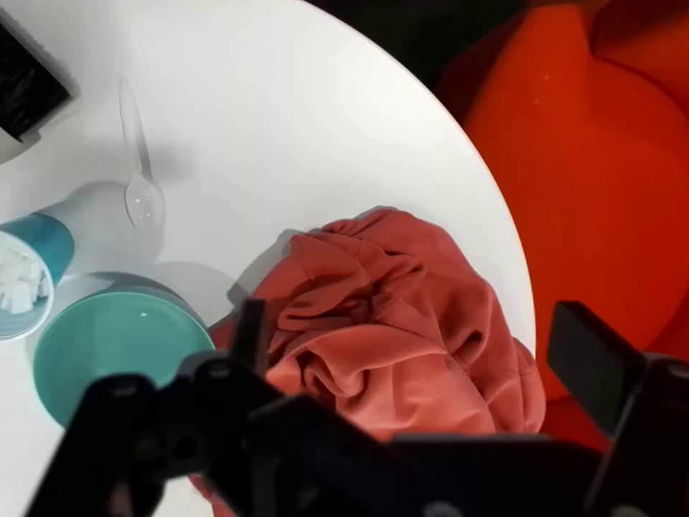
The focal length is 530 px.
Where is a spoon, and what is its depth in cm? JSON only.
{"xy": [146, 207], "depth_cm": 52.2}
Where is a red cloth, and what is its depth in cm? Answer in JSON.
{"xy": [392, 343], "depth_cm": 47.8}
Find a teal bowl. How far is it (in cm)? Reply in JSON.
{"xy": [130, 331], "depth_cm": 55.6}
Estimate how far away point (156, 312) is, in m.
0.55
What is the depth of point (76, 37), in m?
0.47
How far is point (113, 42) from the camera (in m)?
0.47
